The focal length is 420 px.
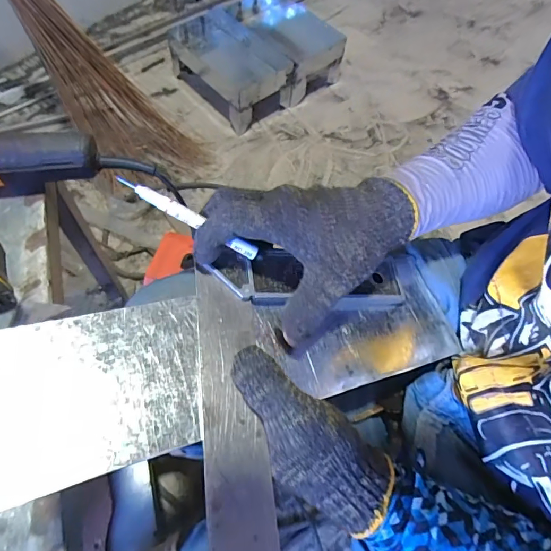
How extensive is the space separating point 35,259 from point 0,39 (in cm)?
125.0

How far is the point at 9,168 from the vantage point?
1.462 feet

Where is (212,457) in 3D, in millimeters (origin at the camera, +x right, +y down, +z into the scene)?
(-41, 113, 278)

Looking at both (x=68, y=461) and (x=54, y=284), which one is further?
(x=54, y=284)

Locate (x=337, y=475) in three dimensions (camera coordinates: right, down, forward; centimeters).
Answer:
(3.9, 12.7, 28.9)

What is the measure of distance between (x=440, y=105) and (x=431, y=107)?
3.0 cm

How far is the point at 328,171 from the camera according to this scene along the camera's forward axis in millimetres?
1208

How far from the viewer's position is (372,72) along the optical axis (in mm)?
1443

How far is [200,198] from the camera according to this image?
1162mm

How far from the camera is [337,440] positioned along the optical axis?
0.939ft

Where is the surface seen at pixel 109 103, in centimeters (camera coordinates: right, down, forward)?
(-44.1, -45.8, 105.6)

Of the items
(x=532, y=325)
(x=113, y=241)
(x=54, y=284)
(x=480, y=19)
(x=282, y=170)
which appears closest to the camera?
(x=532, y=325)

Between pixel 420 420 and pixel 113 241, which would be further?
pixel 113 241

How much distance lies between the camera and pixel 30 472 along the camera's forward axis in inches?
9.68

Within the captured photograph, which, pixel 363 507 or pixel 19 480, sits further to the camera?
pixel 363 507

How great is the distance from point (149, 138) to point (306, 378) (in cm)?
101.8

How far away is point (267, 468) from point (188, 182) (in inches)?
38.82

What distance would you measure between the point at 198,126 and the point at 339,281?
3.584 feet

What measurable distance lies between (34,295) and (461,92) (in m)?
1.470

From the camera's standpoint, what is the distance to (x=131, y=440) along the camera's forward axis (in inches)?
10.57

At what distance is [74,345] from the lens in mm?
279

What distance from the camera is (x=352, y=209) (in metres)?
0.316

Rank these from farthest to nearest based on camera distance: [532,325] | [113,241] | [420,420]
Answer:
[113,241] → [420,420] → [532,325]
